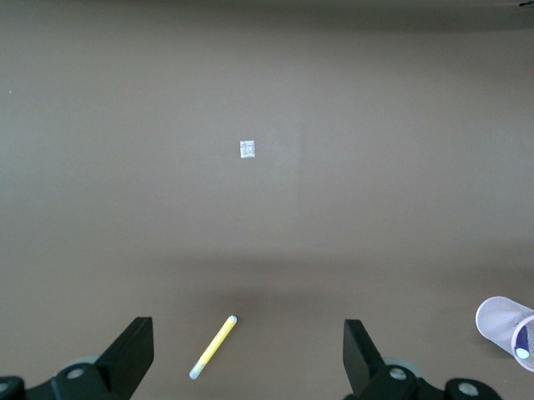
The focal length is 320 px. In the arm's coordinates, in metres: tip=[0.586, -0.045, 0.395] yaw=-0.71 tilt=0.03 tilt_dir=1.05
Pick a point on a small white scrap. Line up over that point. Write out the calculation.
Small white scrap: at (246, 148)
Spot straight below the gripper: (265, 225)
Error right in the picture ≈ -0.030 m
Error up in the picture ≈ 0.134 m
Picture right, in the arm's axes = (cos(yaw), sin(yaw)) = (cos(-0.71), sin(-0.71)) = (0.758, -0.652)
Picture up, in the arm's axes = (-sin(yaw), cos(yaw)) = (0.652, 0.758)
Move = error right · picture right + error up · picture up = -0.030 · (0.758, -0.652) + 0.134 · (0.652, 0.758) = (0.065, 0.121) m
Target = tip + move = (0.586, -0.045) + (0.065, 0.121) = (0.651, 0.076) m
Distance to move = √(0.065² + 0.121²) = 0.137 m
Lined up to begin with (within 0.02 m)? 0.137 ≥ 0.02, so no
